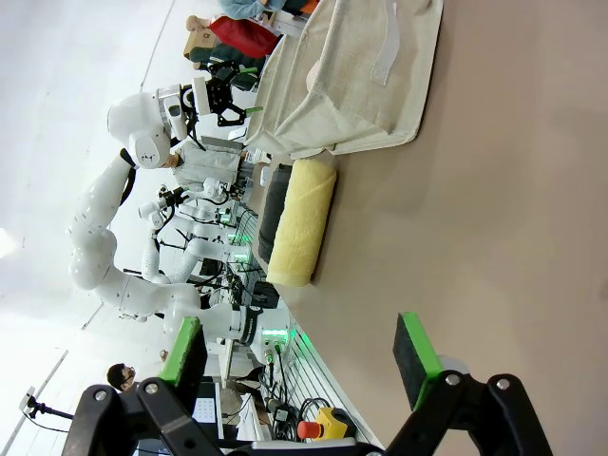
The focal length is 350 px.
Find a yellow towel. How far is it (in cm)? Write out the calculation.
Position in the image: (300, 228)
Endpoints: (287, 285), (317, 161)
Span in pixels = √((317 − 287)² + (285 − 161)²) = 128 px
Actual span ≈ 20.9 cm
Depth = focal length × actual span / span in pixels = 350 × 20.9 / 128 = 57.1 cm
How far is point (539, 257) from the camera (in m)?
0.201
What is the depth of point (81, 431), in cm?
7.6
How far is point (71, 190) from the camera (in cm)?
378.7
